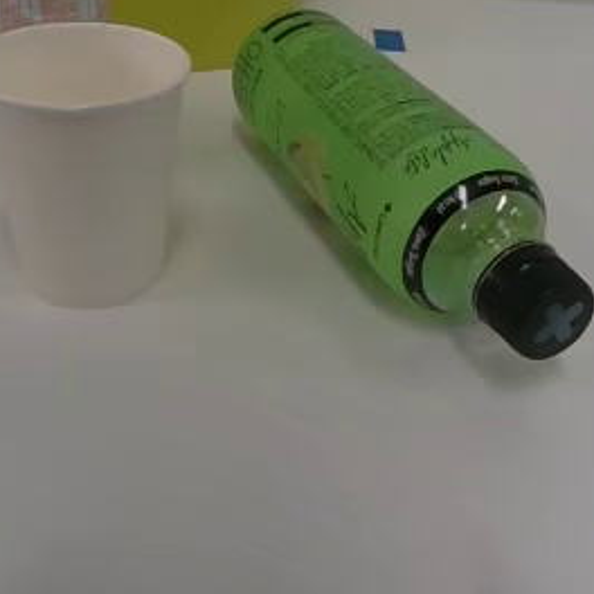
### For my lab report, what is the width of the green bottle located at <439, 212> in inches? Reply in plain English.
Around 2.3 inches, I'd say.

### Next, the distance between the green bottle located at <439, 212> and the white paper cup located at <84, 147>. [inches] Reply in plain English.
It's about 4.4 inches.

